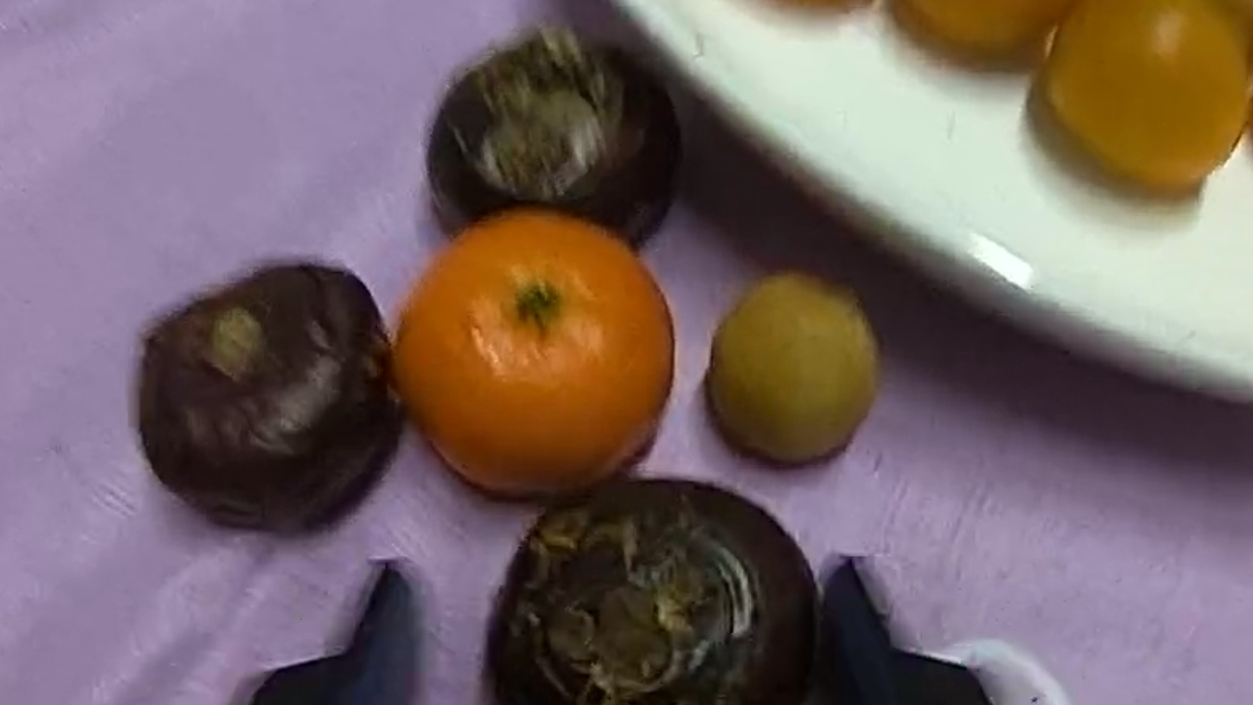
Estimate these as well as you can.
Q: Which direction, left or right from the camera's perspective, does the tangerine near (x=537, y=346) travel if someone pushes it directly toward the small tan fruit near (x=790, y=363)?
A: right
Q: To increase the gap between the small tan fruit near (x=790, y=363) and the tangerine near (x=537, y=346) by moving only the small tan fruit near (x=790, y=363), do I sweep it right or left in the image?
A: right
